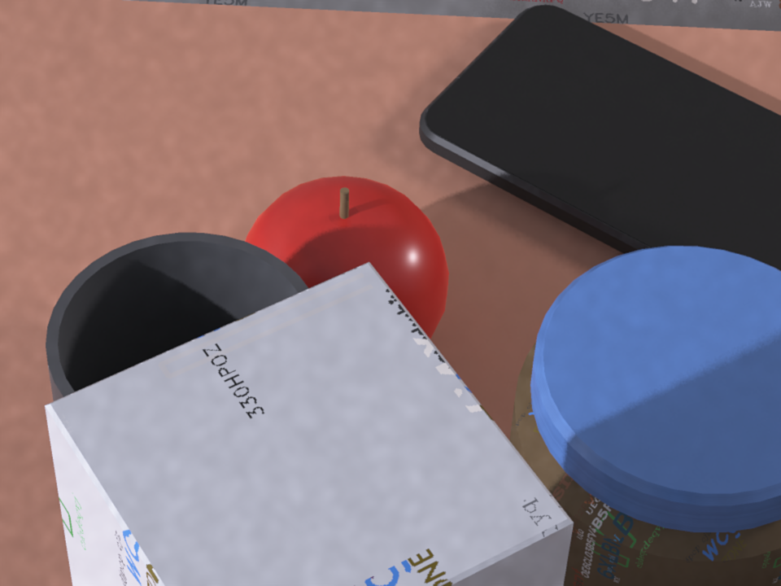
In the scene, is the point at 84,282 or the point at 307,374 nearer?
the point at 307,374

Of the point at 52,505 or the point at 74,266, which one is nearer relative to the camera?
the point at 52,505

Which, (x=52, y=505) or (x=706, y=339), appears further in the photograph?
(x=52, y=505)

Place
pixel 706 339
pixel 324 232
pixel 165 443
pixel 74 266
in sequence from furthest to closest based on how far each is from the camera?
pixel 74 266
pixel 324 232
pixel 706 339
pixel 165 443

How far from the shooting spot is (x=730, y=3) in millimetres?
2013

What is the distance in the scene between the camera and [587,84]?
71.0 cm

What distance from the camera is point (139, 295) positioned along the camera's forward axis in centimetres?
56.9

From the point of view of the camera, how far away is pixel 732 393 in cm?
52.0

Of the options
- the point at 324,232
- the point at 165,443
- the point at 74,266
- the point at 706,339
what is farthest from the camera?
the point at 74,266

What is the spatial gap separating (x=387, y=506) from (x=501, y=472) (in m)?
0.022

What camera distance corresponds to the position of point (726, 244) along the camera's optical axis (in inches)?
26.27

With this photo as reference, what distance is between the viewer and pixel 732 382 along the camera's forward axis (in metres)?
0.522

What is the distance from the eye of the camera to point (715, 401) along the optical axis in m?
0.518

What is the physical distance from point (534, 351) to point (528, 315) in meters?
0.108

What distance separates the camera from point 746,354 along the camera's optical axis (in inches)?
20.76

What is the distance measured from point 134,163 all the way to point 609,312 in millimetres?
214

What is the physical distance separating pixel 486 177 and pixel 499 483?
0.313m

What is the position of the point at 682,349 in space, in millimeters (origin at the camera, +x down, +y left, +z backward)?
(14, -71, -528)

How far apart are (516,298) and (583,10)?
137.2cm

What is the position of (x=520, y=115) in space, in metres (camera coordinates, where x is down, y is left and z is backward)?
(-0.057, -0.042, -0.700)

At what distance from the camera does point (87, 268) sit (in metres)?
0.551

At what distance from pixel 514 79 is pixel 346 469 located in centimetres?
34.4

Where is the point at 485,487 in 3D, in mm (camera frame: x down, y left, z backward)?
(34, -17, -384)
